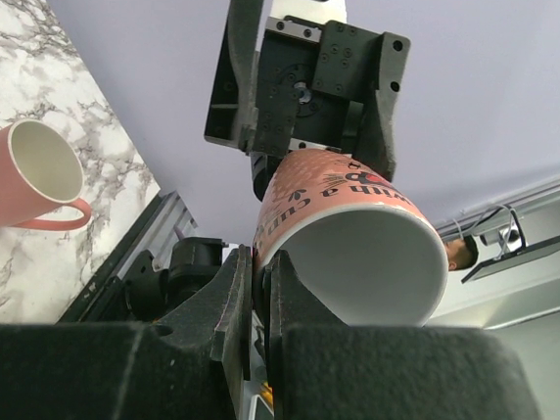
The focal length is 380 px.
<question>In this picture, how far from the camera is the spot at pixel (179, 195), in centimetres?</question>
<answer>Approximately 81.2 cm.</answer>
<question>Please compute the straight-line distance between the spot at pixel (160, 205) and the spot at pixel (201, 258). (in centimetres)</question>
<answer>I get 28.6 cm.</answer>
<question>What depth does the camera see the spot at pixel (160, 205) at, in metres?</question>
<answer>The camera is 0.740 m from the spot at pixel (160, 205).</answer>
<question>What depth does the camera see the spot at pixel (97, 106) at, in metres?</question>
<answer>It's 0.650 m away.</answer>
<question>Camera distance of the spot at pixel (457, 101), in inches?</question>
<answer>That's 27.9 in.</answer>
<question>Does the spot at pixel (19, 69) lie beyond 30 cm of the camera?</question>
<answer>yes</answer>
